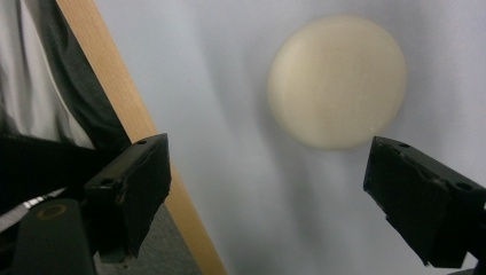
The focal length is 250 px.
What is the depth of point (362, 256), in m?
0.186
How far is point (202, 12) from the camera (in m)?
0.144
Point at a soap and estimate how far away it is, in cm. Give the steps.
Location: (336, 81)
Opposite edges: (288, 131), (387, 32)
Span in the image = √((387 - 288)² + (131 - 32)²) = 140 px
Physical span ≈ 6.2 cm
Depth = focal length · physical span / span in the image = 250 · 6.2 / 140 = 11.1 cm
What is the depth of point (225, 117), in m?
0.162
